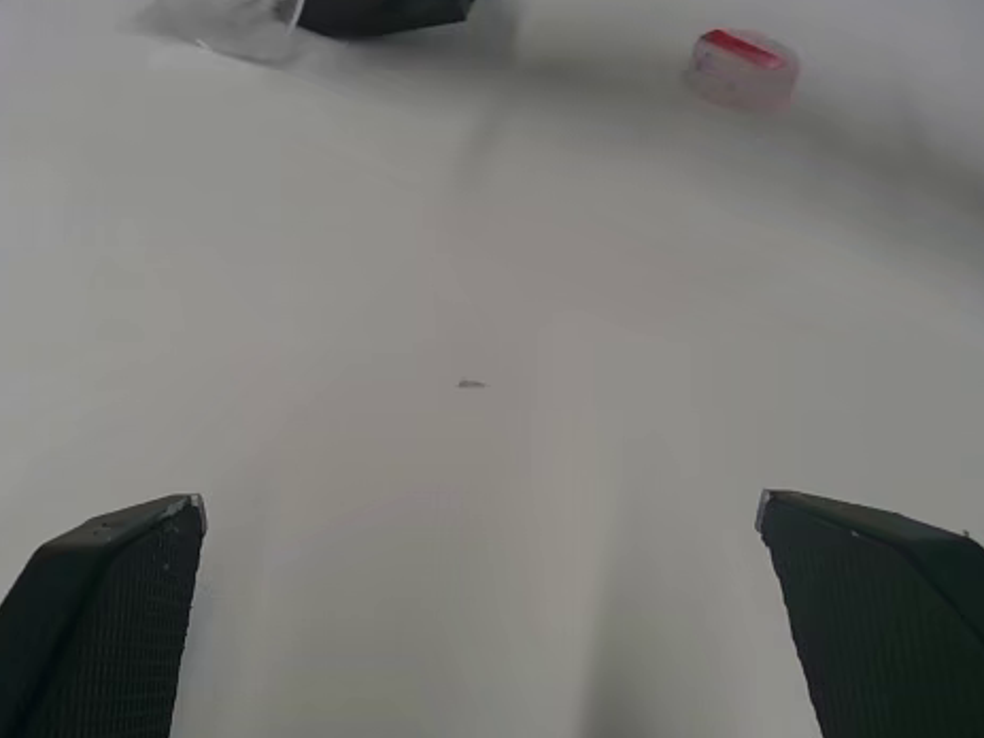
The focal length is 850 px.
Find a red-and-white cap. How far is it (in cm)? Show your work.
Location: (740, 62)
Endpoints: (689, 61), (795, 80)
Apparent span = sqrt((795 - 689)**2 + (80 - 61)**2) = 108 px
Physical span ~ 4.0 cm
Depth = focal length * physical span / apparent span = 850 * 4.0 / 108 = 31.5 cm
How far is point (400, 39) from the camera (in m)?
0.319
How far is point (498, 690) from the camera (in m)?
0.146
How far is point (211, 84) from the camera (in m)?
0.284
